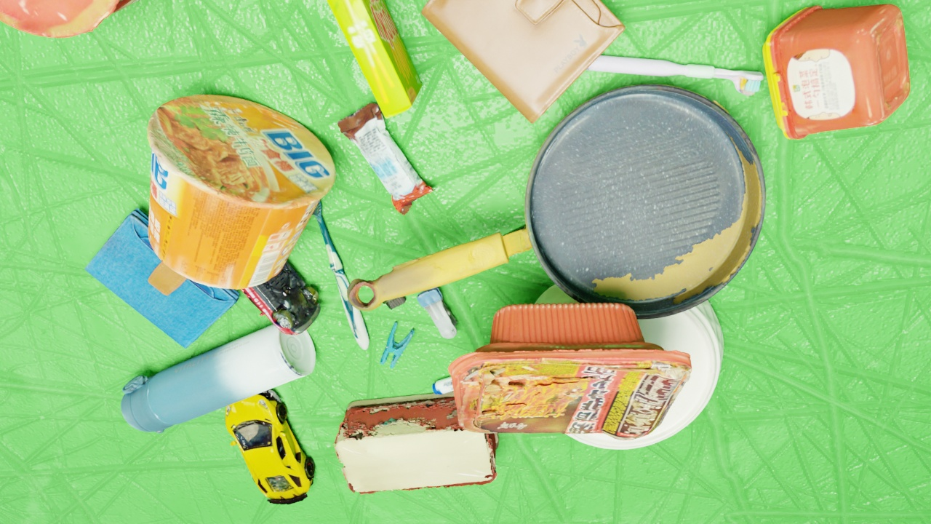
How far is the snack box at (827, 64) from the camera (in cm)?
50.8
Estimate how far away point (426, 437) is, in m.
0.689
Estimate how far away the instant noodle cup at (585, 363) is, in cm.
57.1
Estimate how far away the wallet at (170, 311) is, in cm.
68.3
